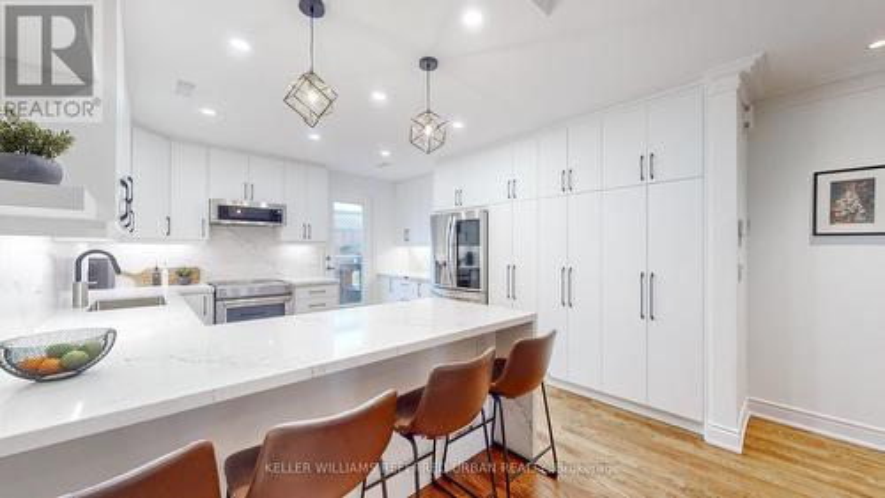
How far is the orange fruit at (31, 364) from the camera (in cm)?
92.1
